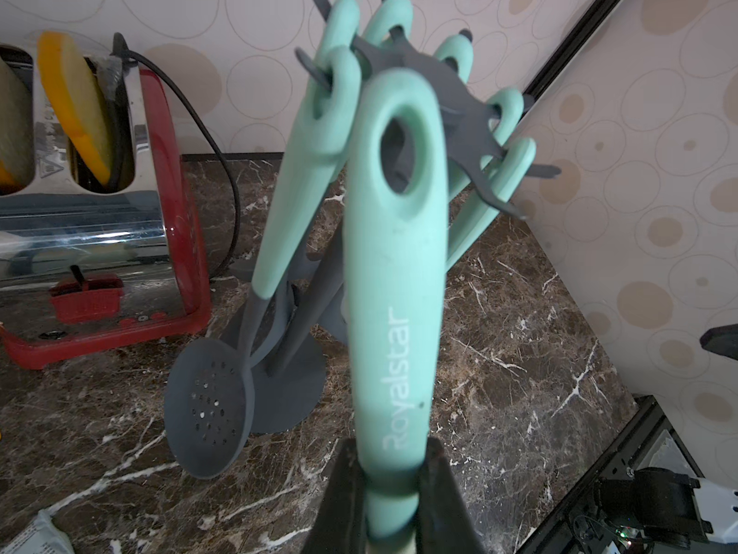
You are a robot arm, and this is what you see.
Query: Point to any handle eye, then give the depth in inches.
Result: x=432, y=144, 2.1 inches
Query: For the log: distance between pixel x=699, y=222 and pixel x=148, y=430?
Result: approximately 37.3 inches
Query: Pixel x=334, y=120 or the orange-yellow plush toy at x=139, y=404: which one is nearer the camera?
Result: I don't see any orange-yellow plush toy in this image.
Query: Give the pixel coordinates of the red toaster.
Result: x=93, y=238
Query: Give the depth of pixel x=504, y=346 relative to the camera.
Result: approximately 23.3 inches
